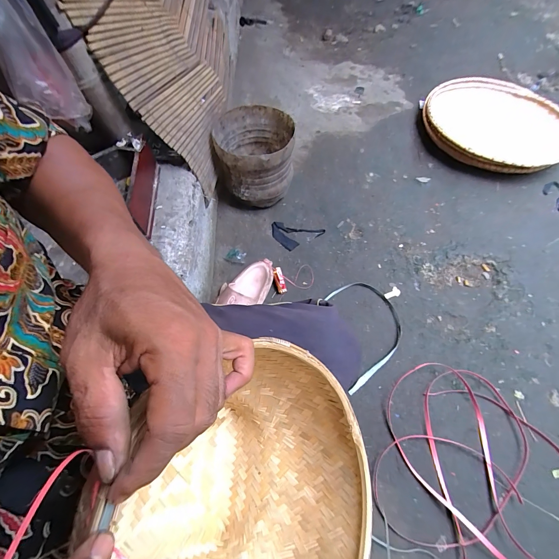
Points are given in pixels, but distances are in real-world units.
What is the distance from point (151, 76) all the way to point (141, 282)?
2.256 feet

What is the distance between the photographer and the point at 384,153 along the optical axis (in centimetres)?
113.8

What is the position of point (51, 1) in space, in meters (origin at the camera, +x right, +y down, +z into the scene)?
(-0.354, -0.433, 0.436)

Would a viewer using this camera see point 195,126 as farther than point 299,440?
Yes

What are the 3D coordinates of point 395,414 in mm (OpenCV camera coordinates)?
(296, 344, 713)

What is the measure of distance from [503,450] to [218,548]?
70.3cm

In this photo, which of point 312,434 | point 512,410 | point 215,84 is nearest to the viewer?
point 312,434

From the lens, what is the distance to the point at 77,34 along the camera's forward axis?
0.481m

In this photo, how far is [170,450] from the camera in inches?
5.63

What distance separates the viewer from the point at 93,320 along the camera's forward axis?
0.536ft

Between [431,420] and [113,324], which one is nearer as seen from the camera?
[113,324]

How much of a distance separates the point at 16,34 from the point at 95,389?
576 millimetres

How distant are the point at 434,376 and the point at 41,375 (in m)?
0.828

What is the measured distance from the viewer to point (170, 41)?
0.742m

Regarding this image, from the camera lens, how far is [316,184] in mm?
1047

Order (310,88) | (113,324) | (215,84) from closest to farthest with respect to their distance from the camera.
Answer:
(113,324), (215,84), (310,88)

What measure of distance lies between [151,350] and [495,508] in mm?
855

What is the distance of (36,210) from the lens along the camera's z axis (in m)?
0.252

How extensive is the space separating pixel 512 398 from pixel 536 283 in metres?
0.399

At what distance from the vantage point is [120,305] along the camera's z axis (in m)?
0.162

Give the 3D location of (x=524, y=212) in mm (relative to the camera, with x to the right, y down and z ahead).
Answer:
(878, -241, 1007)

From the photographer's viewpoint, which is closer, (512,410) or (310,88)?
(512,410)

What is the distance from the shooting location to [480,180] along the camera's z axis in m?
1.101
